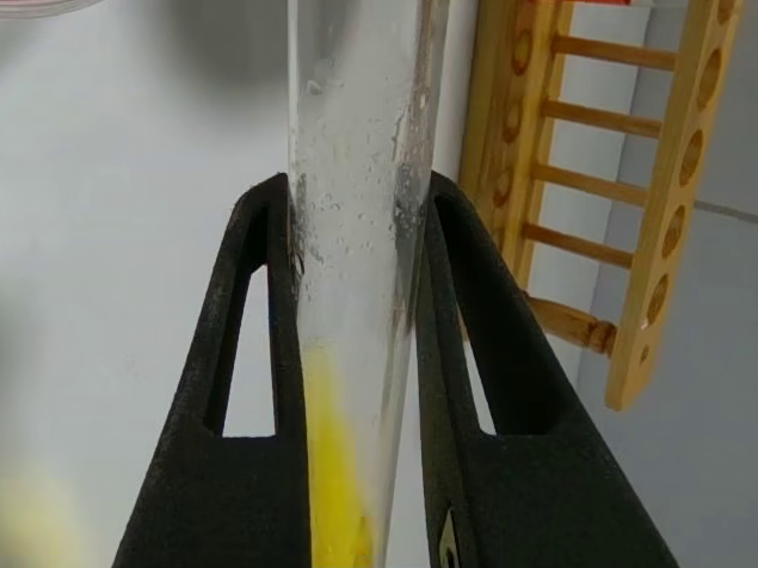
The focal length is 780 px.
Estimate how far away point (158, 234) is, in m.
0.217
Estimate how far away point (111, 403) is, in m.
0.221
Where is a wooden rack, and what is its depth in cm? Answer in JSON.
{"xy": [525, 43], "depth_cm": 32.5}
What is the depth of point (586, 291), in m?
0.529
